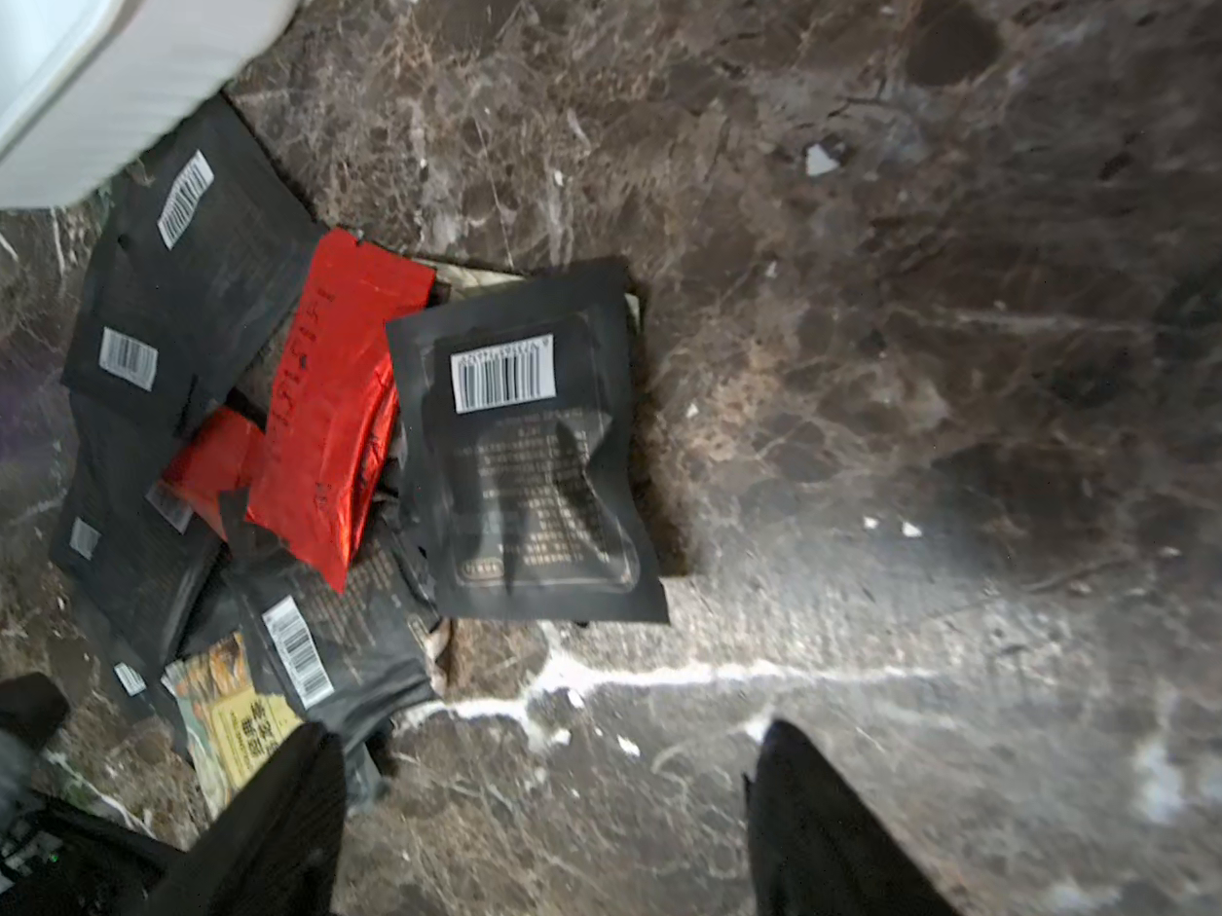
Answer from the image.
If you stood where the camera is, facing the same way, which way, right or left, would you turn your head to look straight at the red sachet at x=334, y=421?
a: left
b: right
a
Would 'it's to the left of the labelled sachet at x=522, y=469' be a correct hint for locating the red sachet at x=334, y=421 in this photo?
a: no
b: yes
b
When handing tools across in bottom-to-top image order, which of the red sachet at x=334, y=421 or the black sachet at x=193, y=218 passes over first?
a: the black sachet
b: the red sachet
b
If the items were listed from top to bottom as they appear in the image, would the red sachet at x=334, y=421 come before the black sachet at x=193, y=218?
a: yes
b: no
b
